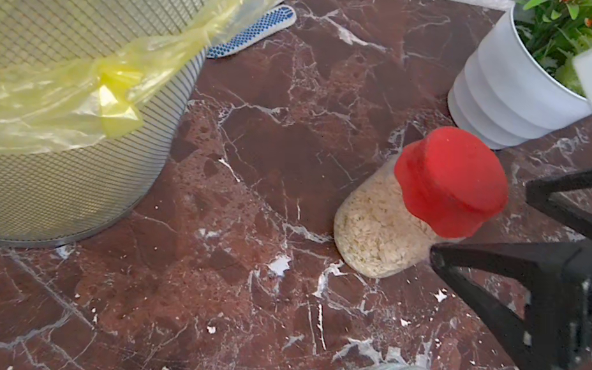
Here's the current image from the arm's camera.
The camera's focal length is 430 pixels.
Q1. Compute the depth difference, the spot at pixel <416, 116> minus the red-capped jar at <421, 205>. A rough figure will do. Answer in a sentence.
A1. In this image, the spot at pixel <416, 116> is behind the red-capped jar at <421, 205> by roughly 0.21 metres.

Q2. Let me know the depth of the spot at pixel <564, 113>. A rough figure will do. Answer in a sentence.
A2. From where the picture was taken, the spot at pixel <564, 113> is about 0.46 metres away.

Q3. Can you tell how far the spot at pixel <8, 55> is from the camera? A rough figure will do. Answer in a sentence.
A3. The z-distance from the camera to the spot at pixel <8, 55> is 0.12 metres.

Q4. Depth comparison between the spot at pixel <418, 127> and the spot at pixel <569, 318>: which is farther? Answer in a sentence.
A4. Between the spot at pixel <418, 127> and the spot at pixel <569, 318>, the one lying at greater depth is the spot at pixel <418, 127>.

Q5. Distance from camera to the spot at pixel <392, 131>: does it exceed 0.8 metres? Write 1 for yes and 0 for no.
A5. 0

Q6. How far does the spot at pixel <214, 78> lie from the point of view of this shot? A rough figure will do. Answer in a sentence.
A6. From the lens, the spot at pixel <214, 78> is about 0.42 metres away.

